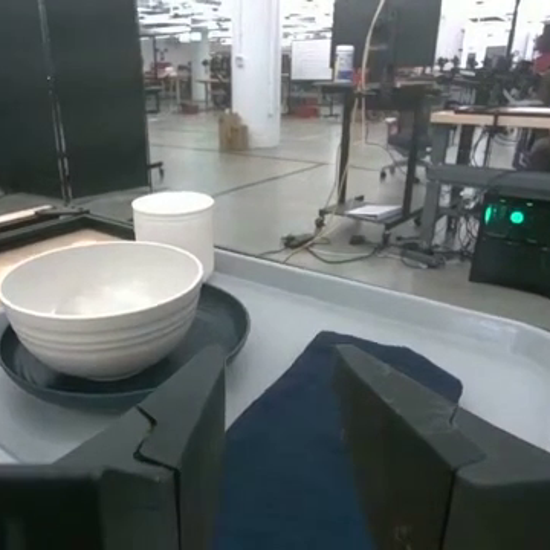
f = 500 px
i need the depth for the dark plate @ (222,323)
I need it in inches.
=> 17.1 in
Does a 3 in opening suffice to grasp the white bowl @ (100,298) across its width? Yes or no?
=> no
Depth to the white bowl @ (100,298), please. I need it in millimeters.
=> 428 mm
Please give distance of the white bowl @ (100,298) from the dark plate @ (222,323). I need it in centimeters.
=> 10.7 cm
